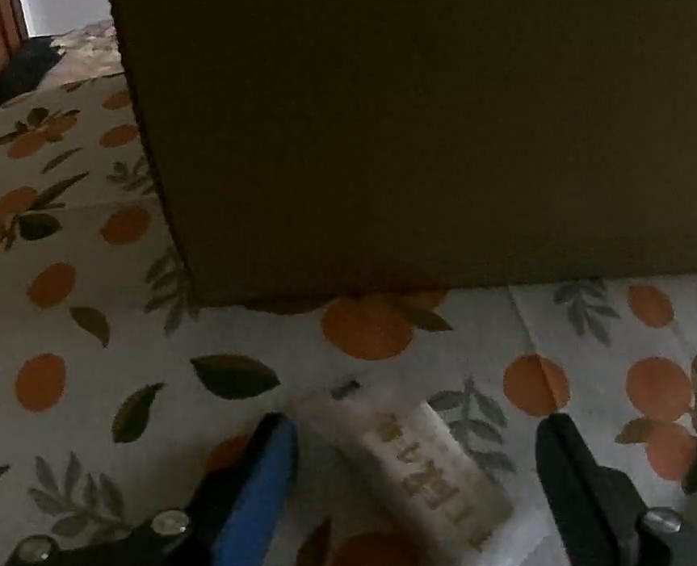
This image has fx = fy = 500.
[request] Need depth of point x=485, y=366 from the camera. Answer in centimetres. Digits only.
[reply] 14.3
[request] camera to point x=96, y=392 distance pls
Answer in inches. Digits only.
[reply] 5.3
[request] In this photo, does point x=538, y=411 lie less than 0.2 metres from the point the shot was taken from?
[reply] yes
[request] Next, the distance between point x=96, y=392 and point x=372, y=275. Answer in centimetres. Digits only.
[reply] 9.3
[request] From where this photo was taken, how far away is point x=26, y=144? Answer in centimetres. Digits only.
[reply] 22.8
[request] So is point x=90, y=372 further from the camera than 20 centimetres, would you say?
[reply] no
